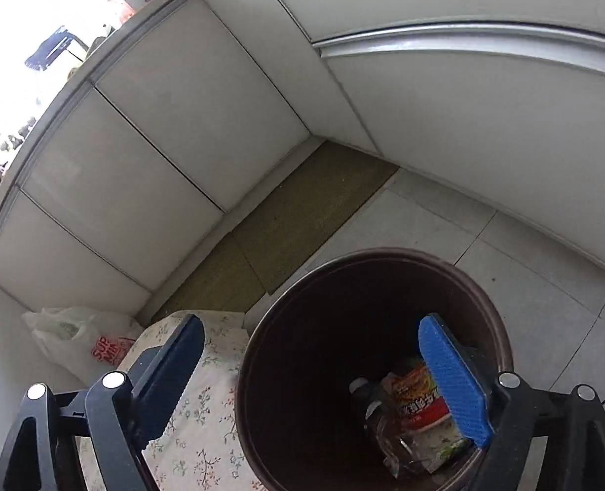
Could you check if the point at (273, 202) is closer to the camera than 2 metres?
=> Yes
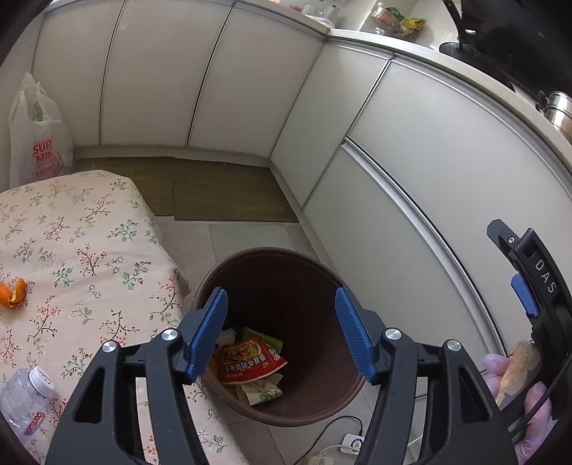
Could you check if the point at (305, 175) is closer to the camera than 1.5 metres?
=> Yes
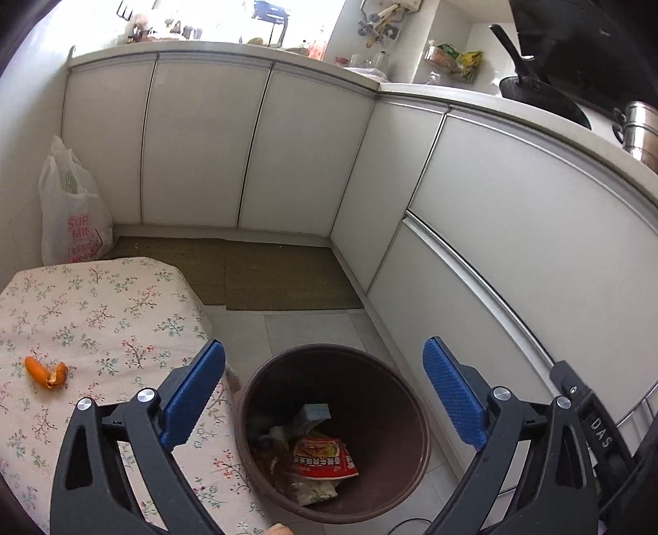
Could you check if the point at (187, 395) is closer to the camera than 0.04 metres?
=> No
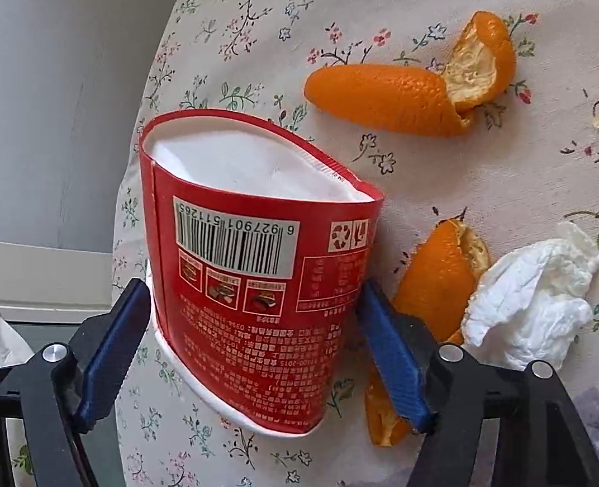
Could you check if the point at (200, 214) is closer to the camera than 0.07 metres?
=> No
